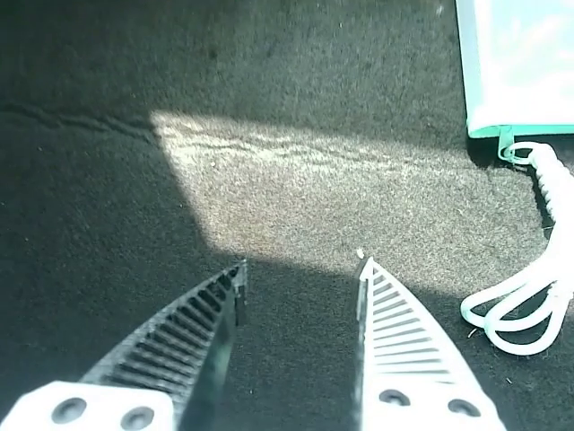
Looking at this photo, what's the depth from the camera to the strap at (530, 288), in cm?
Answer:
23.9
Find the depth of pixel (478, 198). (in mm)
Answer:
254
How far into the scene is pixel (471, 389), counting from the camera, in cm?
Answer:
7.9
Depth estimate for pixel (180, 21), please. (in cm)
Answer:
30.4
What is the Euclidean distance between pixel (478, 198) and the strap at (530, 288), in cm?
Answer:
6.0
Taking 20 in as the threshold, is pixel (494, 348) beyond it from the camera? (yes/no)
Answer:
No
